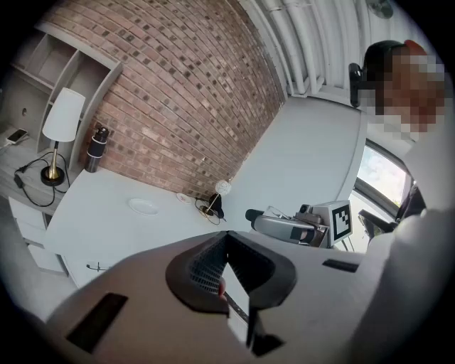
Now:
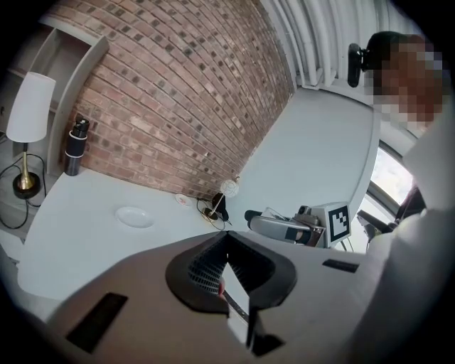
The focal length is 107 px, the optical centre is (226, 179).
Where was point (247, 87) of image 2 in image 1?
[238, 100]
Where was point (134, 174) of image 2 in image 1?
[143, 174]
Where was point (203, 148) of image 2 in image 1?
[201, 153]
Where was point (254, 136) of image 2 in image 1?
[246, 143]
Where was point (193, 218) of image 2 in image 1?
[191, 215]
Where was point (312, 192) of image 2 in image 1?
[300, 191]
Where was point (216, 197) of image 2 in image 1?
[212, 197]
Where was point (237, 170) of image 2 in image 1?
[231, 173]
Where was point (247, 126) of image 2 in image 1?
[240, 134]
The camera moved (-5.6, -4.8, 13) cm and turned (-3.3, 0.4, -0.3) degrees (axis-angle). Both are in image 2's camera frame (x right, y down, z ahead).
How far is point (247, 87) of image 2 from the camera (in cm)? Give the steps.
In image 1: (238, 100)
Lens distortion: too large to triangulate
Depth ~ 69.1 cm
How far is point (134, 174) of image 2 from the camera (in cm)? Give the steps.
In image 1: (143, 174)
Lens distortion: too large to triangulate
Depth ~ 53.8 cm
